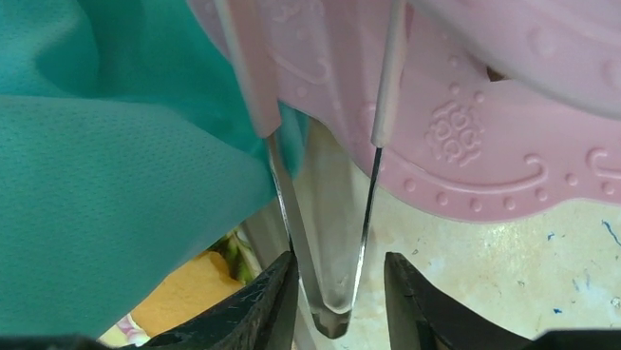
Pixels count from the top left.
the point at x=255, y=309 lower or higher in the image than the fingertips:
Lower.
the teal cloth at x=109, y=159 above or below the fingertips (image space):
Above.
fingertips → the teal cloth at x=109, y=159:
8.2 centimetres.
